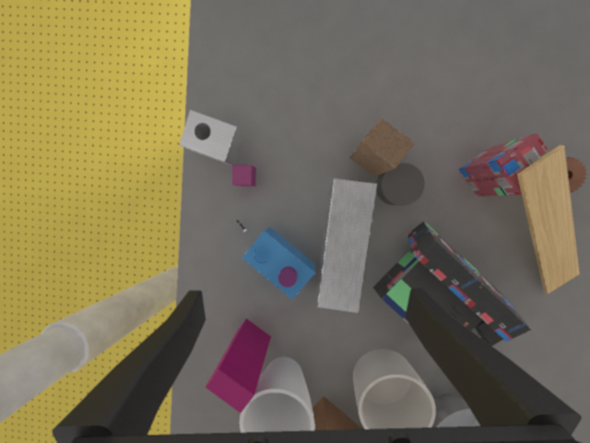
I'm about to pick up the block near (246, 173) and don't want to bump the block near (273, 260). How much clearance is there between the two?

7 cm

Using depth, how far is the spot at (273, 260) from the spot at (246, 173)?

13 cm

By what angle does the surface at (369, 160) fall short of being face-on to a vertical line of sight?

90 degrees

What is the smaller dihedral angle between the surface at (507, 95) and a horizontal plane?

0 degrees

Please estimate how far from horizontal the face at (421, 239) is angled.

90 degrees

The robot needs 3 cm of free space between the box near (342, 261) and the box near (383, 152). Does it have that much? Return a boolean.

False

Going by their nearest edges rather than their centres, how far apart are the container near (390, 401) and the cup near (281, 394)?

6 cm

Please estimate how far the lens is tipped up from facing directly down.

5 degrees

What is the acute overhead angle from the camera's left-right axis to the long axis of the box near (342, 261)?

83 degrees

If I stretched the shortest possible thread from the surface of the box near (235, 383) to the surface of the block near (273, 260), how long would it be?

9 cm

